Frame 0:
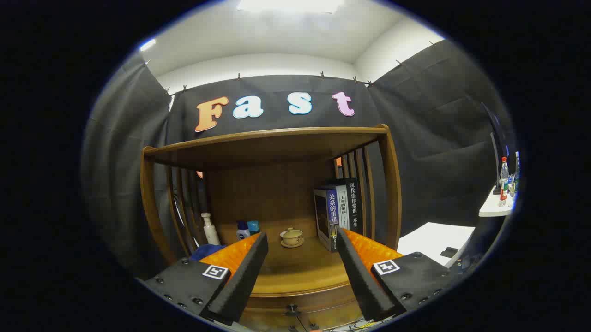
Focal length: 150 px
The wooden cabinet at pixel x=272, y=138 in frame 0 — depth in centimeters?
30.0

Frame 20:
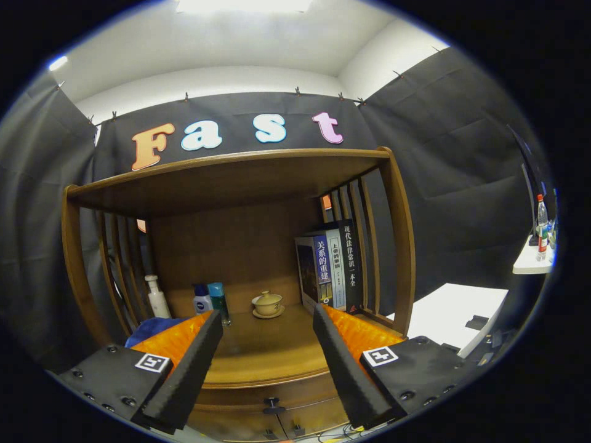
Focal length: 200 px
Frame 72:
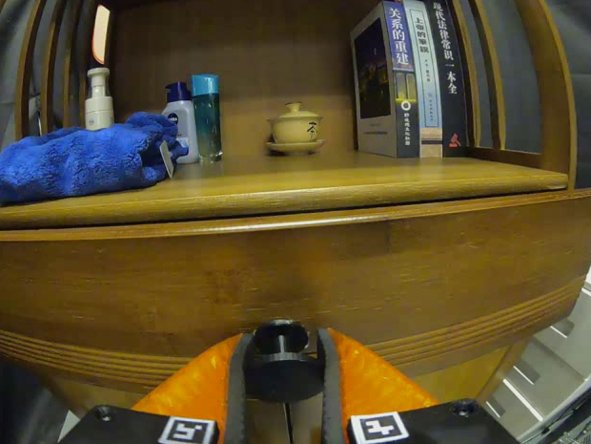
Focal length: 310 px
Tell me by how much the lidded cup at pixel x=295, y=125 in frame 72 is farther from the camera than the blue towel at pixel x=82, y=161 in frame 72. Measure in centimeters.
26.5

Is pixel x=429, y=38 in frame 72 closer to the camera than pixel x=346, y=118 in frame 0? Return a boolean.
true

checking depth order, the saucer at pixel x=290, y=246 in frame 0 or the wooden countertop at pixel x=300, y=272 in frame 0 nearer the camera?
wooden countertop

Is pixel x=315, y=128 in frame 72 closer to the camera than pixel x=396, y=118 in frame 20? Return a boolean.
true

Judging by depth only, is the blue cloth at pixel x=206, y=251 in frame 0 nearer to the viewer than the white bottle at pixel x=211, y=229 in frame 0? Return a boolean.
true

